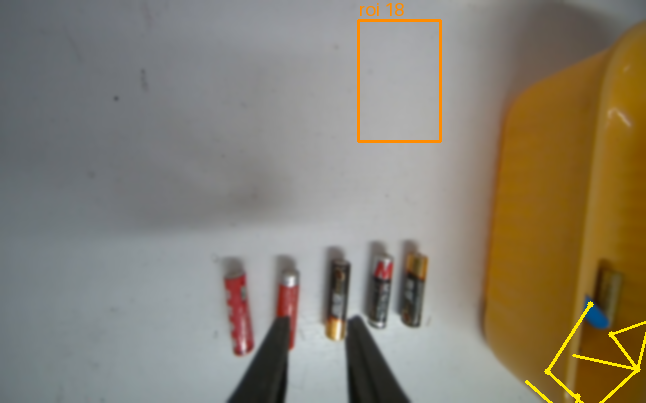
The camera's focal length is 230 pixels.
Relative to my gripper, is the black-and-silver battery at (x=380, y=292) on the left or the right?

Right.

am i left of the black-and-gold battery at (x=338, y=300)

Yes.

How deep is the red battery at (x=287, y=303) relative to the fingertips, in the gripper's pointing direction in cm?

3.9 centimeters.

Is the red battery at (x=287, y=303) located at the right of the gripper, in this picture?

No.

